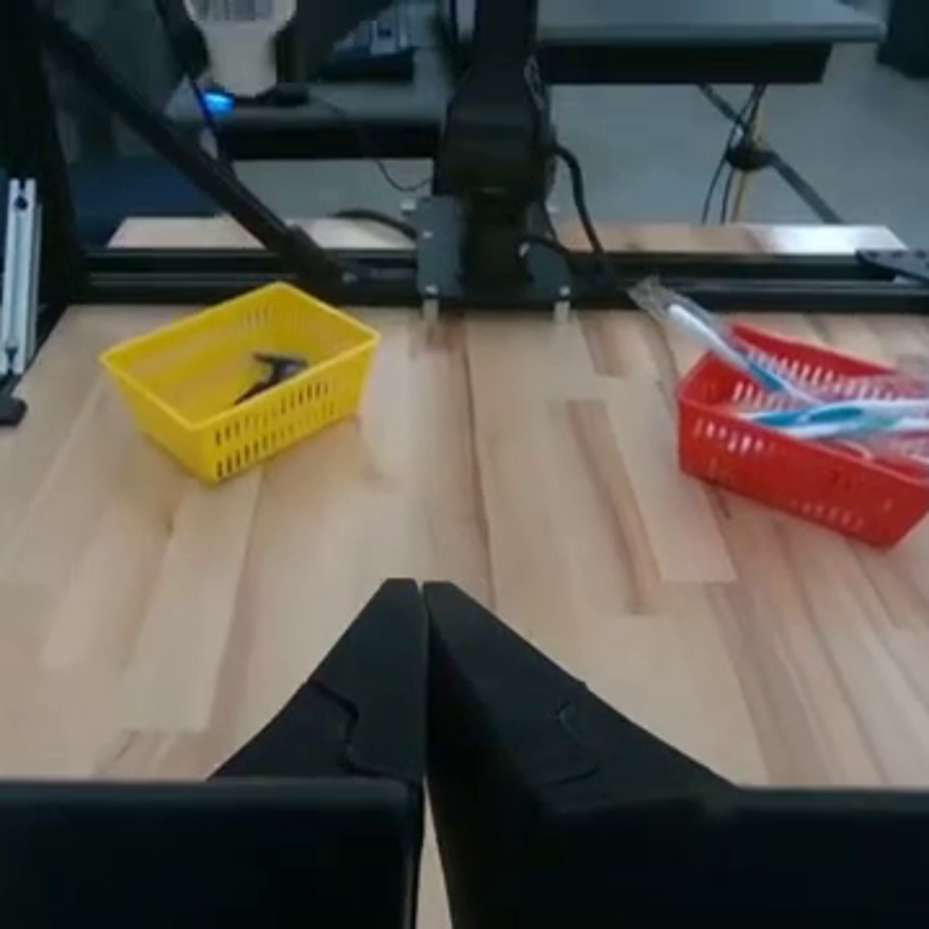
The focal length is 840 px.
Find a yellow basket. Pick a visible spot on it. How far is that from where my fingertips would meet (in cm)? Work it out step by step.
Where the fingertips would meet: at (432, 612), depth ≈ 10.9 cm
Yellow basket: at (184, 370), depth ≈ 57.8 cm
Ahead = object depth − fingertip depth = 57.8 − 10.9 = 46.9 cm
Right of the fingertips ≈ -12.6 cm
Down from the fingertips ≈ -8.7 cm
Straight-line distance = √(ahead² + right² + down²) = √(46.9² + (-12.6)² + (-8.7)²) = 49.3 cm
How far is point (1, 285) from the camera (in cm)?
70.4
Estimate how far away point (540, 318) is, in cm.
68.0
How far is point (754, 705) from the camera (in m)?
0.39
